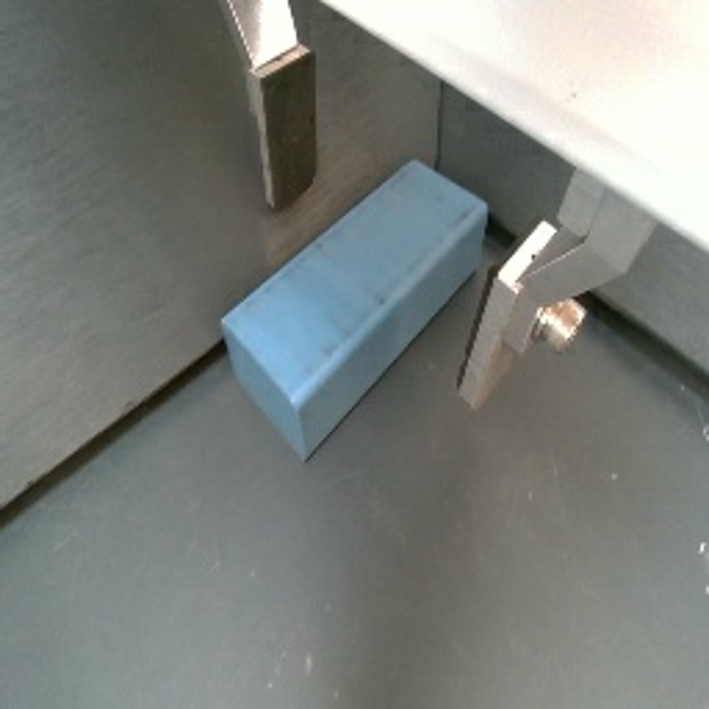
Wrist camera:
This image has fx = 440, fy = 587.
I'm trying to tell which is farther from the camera, pixel (422,170) or pixel (103,364).
pixel (422,170)

I'm trying to tell which is farther from the camera, pixel (311,602) or pixel (231,247).
pixel (231,247)

I'm trying to tell which is farther from the camera, pixel (48,596) or pixel (134,203).
pixel (134,203)

Estimate how far from the lens pixel (98,261) is.
about 5.6 inches

dist pixel (422,170) to pixel (134,203)?
about 4.4 inches

